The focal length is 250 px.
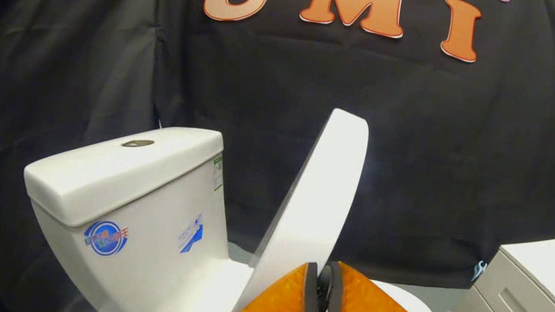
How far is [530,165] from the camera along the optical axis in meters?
0.747

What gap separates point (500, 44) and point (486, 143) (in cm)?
54.8

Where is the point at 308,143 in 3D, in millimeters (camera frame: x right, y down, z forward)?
(134, -60, 1083)

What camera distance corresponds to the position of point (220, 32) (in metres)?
1.035

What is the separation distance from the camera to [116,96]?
0.968 meters

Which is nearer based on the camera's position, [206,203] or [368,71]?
[206,203]

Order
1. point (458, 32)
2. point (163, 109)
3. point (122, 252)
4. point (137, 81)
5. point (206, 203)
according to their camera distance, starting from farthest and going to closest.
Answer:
1. point (163, 109)
2. point (137, 81)
3. point (458, 32)
4. point (206, 203)
5. point (122, 252)

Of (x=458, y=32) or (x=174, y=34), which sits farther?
(x=174, y=34)

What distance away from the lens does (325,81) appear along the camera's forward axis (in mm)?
969

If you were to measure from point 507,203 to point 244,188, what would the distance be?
1405 mm

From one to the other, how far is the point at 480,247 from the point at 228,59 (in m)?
1.759

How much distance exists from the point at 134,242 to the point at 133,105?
104.0 centimetres

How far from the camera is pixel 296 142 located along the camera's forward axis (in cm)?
109.7

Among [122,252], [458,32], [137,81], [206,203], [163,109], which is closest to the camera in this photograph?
[122,252]

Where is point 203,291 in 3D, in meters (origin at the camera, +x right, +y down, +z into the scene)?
(-0.186, 0.349, 0.474)

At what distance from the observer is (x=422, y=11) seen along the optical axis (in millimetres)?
734

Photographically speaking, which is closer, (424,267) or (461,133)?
(461,133)

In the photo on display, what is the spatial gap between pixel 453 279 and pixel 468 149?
95.1 cm

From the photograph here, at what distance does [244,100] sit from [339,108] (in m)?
0.428

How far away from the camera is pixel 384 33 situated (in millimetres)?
825

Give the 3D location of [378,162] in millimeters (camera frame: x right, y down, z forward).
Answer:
(429, 32, 1009)

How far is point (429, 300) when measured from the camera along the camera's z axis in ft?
2.668

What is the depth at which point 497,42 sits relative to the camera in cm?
65.3
